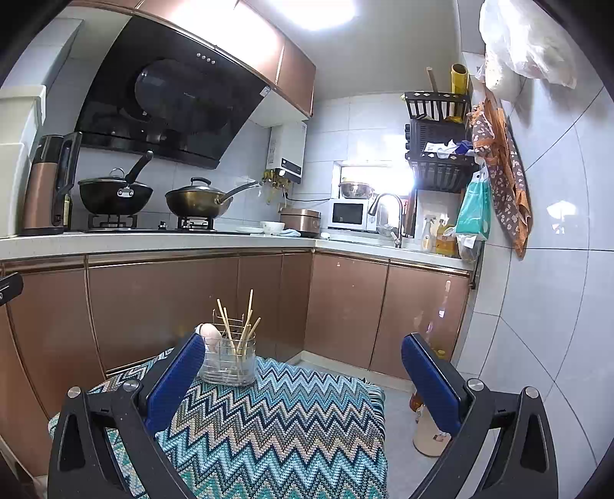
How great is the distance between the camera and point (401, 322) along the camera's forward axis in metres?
1.144

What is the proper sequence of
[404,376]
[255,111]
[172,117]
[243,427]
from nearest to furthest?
[243,427] < [172,117] < [404,376] < [255,111]

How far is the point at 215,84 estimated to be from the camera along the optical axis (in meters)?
0.771

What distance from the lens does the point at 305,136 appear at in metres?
1.805

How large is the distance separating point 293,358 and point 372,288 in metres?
0.639

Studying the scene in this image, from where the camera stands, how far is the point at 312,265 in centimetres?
138.8

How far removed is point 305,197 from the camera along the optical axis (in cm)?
196.7

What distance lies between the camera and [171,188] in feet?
3.538

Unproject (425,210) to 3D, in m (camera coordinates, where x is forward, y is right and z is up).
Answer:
(1.517, 0.889, 0.412)

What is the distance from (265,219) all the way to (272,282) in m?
0.863

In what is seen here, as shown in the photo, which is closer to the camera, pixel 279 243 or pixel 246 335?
pixel 246 335

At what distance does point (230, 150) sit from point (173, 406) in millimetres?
1604

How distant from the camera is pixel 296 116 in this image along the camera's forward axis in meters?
1.363

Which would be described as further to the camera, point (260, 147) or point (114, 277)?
point (260, 147)

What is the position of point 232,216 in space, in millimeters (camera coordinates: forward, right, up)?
(1508, -475, 339)

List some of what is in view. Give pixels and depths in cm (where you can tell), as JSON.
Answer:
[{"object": "clear utensil holder", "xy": [229, 363]}, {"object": "bottle", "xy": [426, 426], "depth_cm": 72.0}, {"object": "zigzag cloth", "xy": [284, 426], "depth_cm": 38.4}, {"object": "microwave", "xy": [349, 216], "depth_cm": 177.9}]

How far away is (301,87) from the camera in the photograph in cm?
121.6

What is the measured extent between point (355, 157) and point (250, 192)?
89.7 centimetres
